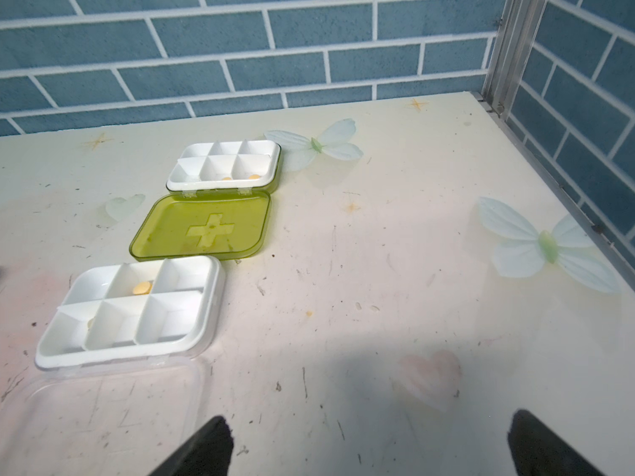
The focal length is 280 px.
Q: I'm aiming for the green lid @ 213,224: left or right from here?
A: left
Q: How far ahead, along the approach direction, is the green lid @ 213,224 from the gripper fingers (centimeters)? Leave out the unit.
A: 16.0
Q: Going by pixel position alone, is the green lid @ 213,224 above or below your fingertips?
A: above
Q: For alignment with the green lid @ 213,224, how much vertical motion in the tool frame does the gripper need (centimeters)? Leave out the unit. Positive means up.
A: 0.7
